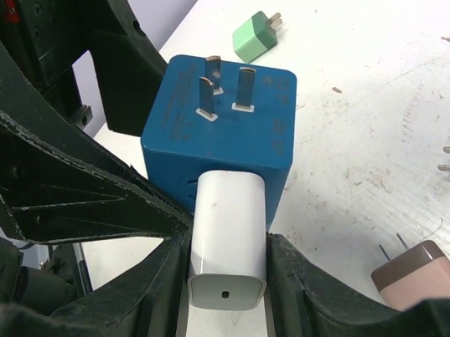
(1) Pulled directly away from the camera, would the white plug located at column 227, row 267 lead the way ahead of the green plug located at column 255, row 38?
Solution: no
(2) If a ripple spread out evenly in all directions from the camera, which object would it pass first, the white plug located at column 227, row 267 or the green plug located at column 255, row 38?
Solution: the white plug
